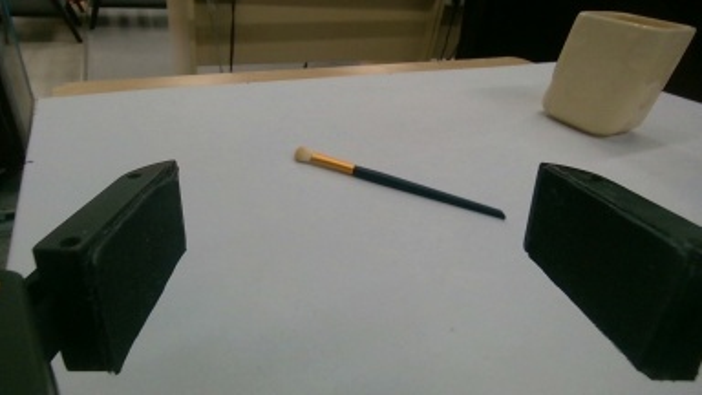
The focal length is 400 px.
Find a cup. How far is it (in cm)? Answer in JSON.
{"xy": [626, 48], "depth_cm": 37.1}
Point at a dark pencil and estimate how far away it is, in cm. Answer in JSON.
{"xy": [308, 156], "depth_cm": 30.9}
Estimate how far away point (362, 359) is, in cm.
16.8
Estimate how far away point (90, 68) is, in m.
2.44
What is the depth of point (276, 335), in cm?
17.3
